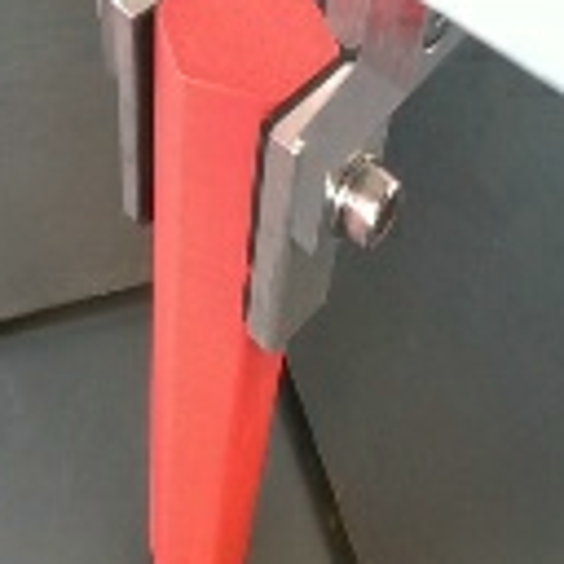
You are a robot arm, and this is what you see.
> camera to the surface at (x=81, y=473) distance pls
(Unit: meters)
around 0.247 m
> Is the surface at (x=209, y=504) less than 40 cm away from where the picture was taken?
yep
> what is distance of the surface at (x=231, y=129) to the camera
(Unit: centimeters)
around 13.0 cm
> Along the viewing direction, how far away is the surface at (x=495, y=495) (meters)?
around 0.213 m
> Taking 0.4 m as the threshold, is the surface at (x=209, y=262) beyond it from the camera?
nope
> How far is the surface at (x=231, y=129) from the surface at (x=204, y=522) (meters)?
around 0.095 m
